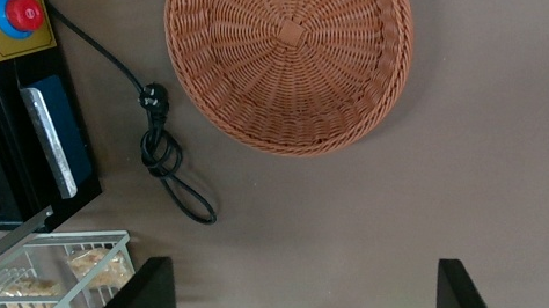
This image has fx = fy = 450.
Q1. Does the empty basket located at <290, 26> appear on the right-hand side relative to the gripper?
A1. No.

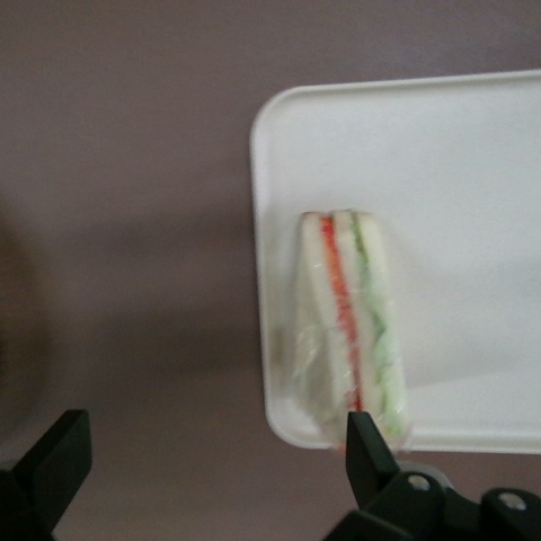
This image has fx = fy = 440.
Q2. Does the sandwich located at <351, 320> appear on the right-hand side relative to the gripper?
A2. Yes.

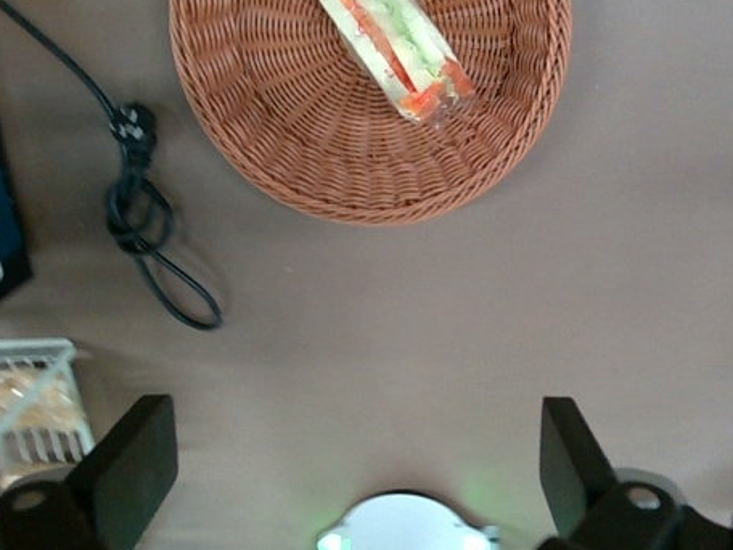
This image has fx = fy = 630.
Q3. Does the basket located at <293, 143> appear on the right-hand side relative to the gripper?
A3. No.

